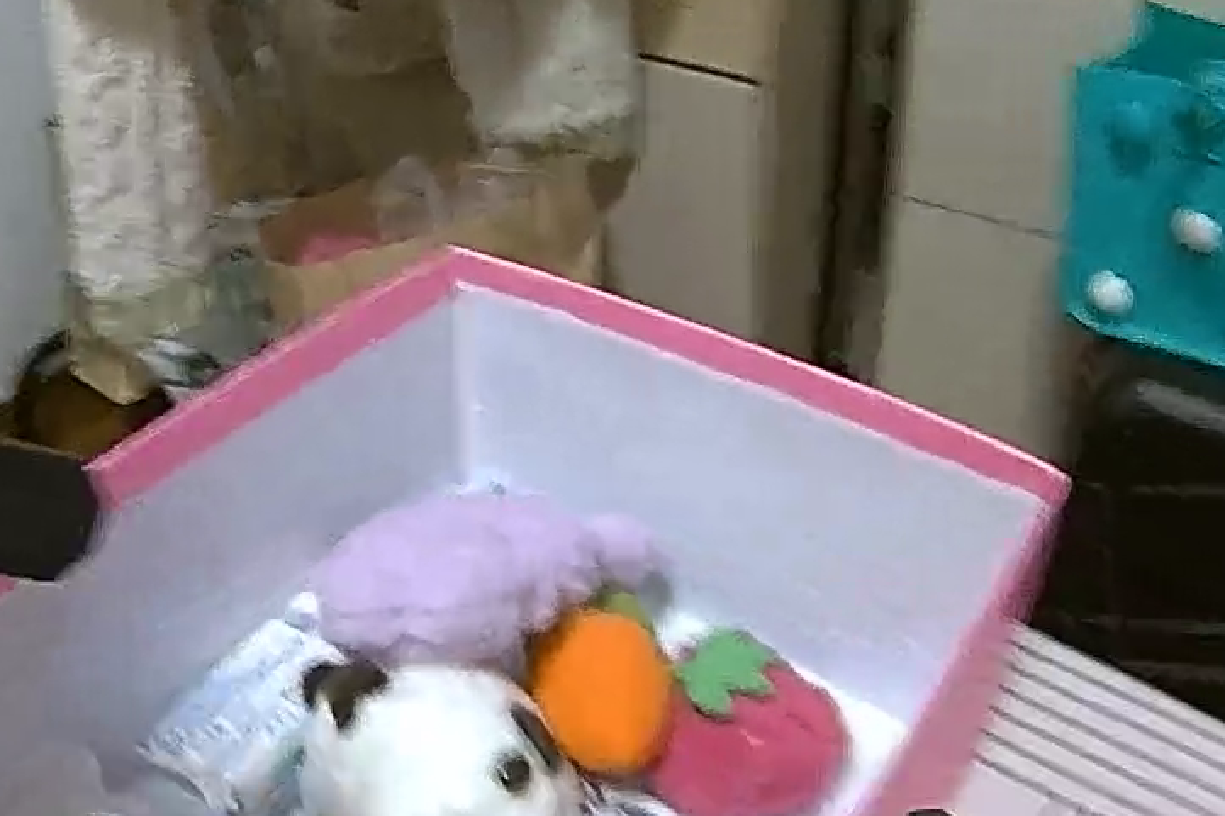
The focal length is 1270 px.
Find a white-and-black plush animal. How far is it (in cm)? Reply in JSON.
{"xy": [438, 764], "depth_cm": 28.7}
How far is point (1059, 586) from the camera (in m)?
0.87
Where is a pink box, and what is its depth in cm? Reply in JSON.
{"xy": [752, 374], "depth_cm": 34.4}
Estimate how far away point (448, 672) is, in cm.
30.2
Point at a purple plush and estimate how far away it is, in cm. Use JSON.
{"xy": [464, 569], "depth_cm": 31.3}
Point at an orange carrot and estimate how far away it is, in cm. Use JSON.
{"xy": [608, 687], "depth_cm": 32.0}
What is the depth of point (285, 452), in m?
0.36
